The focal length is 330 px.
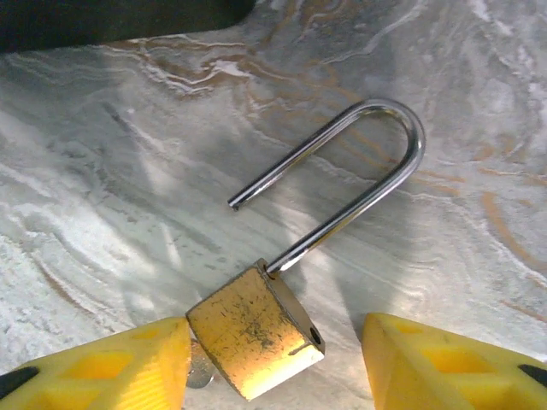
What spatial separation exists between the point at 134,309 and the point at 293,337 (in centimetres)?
5.2

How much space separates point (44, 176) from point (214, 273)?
0.062m

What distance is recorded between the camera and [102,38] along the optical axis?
0.097 m

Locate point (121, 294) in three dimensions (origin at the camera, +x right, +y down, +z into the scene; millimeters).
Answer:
(-48, 28, 104)

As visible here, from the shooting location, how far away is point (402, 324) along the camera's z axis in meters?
0.082

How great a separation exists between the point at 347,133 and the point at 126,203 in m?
0.068

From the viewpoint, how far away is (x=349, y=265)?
0.309 ft

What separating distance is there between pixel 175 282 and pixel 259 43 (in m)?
0.074

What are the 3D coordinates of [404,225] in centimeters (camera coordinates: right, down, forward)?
(3.6, 0.5, 9.1)

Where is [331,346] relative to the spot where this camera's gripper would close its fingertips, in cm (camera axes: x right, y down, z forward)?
(1.5, 0.6, 0.3)

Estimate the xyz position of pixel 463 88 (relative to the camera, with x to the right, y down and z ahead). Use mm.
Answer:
(49, -31, 86)

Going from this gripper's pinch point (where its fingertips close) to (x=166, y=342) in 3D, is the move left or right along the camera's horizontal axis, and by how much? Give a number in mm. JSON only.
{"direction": "left", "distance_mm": 26}

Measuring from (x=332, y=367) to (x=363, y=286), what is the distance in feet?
0.086

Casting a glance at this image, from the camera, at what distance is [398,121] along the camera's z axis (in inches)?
3.51

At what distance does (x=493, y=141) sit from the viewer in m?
0.087

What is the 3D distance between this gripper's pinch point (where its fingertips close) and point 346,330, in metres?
0.020

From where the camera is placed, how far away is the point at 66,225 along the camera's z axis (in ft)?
0.342

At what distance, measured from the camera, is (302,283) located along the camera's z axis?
0.096 meters

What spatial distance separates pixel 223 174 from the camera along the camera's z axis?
9.6 cm

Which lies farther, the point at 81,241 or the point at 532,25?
the point at 81,241

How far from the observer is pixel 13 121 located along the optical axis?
0.103 meters
